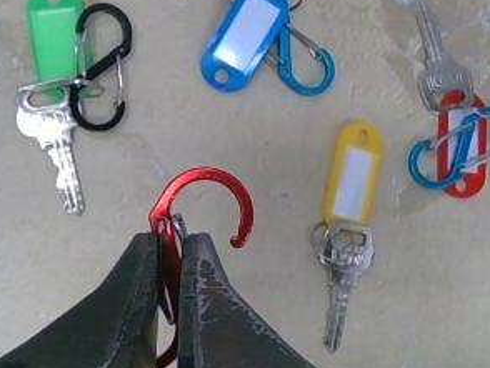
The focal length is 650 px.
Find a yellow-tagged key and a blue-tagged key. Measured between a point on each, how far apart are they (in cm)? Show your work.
Yellow-tagged key: at (359, 147), depth ≈ 27.8 cm
Blue-tagged key: at (255, 19), depth ≈ 26.5 cm
Gap in the image plane ≈ 6.9 cm
Depth gap = 27.8 − 26.5 = 1.3 cm
Total distance = √(gap in the image plane² + depth gap²) = √(6.9² + 1.3²) = 7.0 cm
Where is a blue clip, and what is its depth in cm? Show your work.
Position in the image: (462, 164)
Opposite edges: (452, 130), (474, 167)
Size in pixels = √((474 − 452)² + (167 − 130)²) = 43 px
Real size ≈ 1.9 cm
Depth = focal length × real size ÷ size in pixels = 650 × 1.9 ÷ 43 = 28.7 cm
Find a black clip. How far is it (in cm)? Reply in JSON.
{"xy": [107, 9], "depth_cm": 25.7}
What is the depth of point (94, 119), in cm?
25.7
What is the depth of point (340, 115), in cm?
28.0
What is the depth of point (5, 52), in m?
0.253
